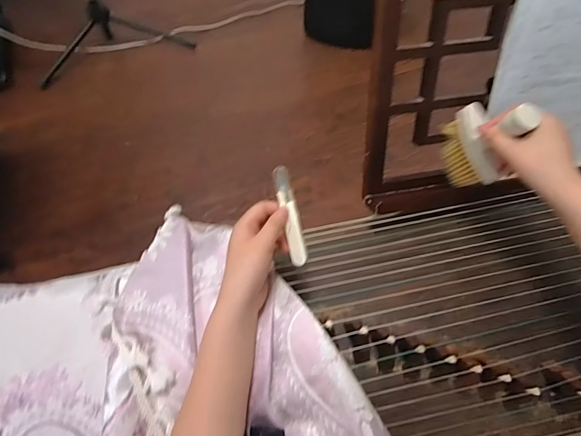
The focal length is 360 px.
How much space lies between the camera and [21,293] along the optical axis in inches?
16.84

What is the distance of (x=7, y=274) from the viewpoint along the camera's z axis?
82.0 cm

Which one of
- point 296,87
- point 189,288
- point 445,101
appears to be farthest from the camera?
point 296,87

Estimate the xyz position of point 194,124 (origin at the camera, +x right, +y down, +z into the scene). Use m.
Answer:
(-0.282, -0.275, 1.068)

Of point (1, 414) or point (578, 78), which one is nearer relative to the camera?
point (1, 414)

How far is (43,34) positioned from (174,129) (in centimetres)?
80.7

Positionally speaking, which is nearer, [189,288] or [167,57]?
[189,288]

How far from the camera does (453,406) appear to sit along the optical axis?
0.406 m

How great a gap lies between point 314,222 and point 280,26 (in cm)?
79.8

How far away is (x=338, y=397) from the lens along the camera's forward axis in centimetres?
36.3

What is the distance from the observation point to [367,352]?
0.421m

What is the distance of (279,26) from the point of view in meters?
1.311

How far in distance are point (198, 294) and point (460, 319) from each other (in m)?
0.317

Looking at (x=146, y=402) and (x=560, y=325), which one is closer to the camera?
(x=146, y=402)

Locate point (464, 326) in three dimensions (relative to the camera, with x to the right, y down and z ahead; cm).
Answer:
(21.2, 13.2, 44.2)

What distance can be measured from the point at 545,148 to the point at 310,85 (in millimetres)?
874

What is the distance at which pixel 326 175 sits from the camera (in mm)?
959

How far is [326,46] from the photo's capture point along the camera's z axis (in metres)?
1.273

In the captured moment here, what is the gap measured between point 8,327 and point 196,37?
113.4 cm

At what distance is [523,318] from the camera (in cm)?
43.3

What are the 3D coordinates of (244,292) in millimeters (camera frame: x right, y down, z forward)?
(-45, 72, 352)

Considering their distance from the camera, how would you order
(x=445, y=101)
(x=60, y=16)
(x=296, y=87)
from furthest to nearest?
(x=60, y=16) → (x=296, y=87) → (x=445, y=101)

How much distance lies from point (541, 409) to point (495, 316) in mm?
108
